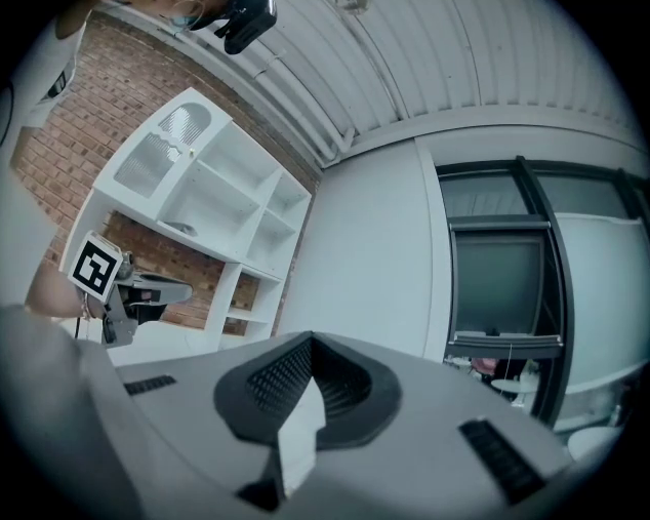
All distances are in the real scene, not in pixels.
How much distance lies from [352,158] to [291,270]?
4.299 feet

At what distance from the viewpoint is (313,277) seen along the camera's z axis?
1.15 m

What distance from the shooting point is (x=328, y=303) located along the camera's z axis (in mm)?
991

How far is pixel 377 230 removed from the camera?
98.6 cm

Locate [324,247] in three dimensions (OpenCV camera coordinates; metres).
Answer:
(-0.004, -0.096, 1.201)

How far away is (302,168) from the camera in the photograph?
1.40 m

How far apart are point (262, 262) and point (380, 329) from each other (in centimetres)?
82.1

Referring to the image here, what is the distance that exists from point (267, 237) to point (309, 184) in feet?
2.67

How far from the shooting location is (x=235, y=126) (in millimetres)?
576

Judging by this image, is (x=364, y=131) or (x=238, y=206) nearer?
(x=238, y=206)

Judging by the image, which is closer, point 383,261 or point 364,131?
point 383,261

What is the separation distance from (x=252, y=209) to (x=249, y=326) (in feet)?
2.30

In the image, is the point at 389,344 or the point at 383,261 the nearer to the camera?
the point at 389,344

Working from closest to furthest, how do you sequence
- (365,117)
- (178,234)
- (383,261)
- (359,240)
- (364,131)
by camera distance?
(178,234) < (383,261) < (359,240) < (365,117) < (364,131)

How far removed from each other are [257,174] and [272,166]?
141mm

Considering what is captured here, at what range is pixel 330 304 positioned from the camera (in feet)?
3.22

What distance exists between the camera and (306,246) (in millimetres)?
1330

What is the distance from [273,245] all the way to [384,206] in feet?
2.70

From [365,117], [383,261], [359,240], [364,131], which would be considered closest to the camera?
[383,261]

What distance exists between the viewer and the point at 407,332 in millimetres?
675

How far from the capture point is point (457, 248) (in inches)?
36.37

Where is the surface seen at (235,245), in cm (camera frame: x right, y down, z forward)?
(-47.8, -7.6, 75.4)

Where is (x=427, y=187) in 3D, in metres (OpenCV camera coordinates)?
(0.682, -0.482, 0.875)
